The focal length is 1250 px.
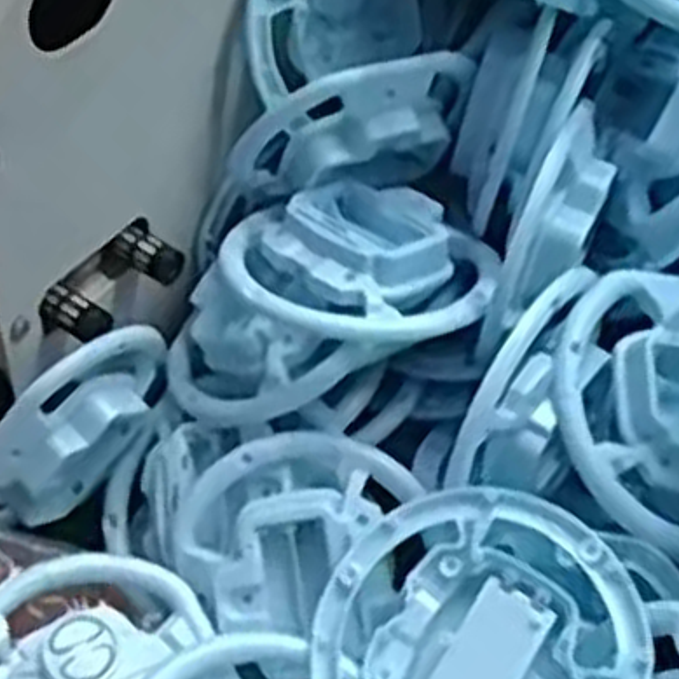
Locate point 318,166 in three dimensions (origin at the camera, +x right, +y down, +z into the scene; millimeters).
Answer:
(-8, -66, 473)

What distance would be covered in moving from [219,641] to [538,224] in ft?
0.588

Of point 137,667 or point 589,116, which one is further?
point 589,116

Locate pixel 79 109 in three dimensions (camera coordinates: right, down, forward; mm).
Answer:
(-89, -79, 418)

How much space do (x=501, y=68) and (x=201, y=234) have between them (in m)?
0.138

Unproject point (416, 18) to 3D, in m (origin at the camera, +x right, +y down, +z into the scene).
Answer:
(0.032, -0.134, 0.516)

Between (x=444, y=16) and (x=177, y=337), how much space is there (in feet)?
0.584

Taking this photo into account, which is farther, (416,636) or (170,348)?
(170,348)

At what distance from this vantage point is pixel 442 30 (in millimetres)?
532

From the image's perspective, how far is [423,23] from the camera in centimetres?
52.0

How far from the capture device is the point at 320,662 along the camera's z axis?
1.392 ft

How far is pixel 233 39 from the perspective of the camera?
1.542 feet

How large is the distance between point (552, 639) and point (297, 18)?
0.787 feet

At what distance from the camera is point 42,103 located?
1.309 feet

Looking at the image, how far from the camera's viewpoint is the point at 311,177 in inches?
18.69

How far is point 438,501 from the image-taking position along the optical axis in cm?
43.4

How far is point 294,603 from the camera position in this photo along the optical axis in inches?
17.55

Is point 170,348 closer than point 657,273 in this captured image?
No

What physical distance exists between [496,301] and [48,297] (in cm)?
16.1

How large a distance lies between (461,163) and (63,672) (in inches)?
9.44

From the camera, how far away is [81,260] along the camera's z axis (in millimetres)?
461
